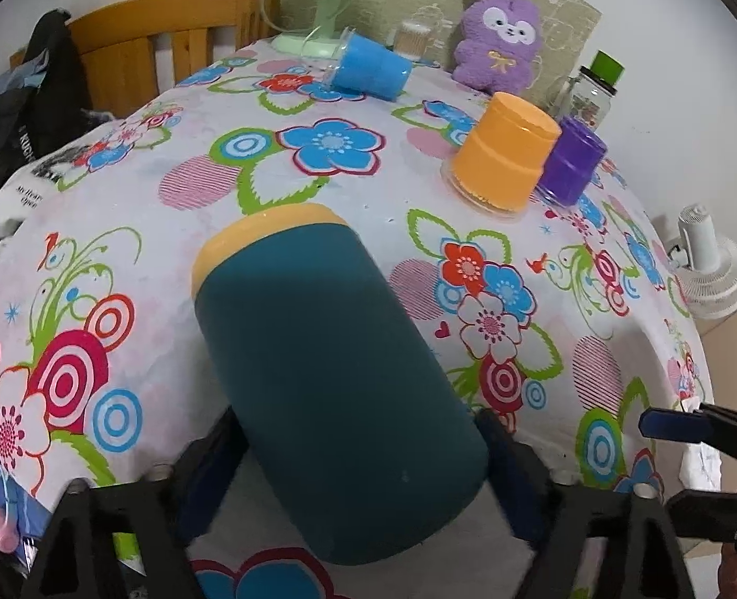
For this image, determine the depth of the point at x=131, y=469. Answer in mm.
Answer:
89
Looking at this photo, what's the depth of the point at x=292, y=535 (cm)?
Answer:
9.3
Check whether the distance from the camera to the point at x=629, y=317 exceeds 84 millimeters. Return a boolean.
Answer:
true
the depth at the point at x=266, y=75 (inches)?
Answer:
11.8
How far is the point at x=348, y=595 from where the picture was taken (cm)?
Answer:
8.3
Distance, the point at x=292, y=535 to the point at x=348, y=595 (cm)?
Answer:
3.3
